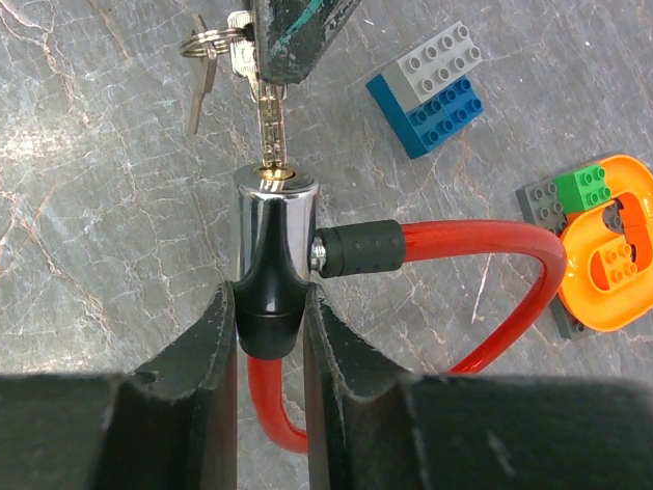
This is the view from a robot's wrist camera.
Question: Slicing the image top to bottom at a point between the green brick at (582, 188) and the chrome cylinder lock, would the chrome cylinder lock be in the right or left half?
Answer: left

Question: Numbering them 1 and 2 from the right in this photo, which gets number 1, the chrome cylinder lock or the green brick at (582, 188)?
Answer: the green brick

Question: Cutting a taut straight cable from the camera to each object, which object, the thin silver-grey metal key at (269, 127) or the green brick at (582, 188), gets the shorter cable?
Answer: the thin silver-grey metal key

Question: After mirroring the image top-to-bottom, which would appear higher, the thin silver-grey metal key at (269, 127) or the chrome cylinder lock?
Answer: the chrome cylinder lock

Question: Under the rule 'ignore the green brick at (582, 188) unless it is the farther of it and the chrome cylinder lock from the lens', is the green brick at (582, 188) ignored?
Answer: no

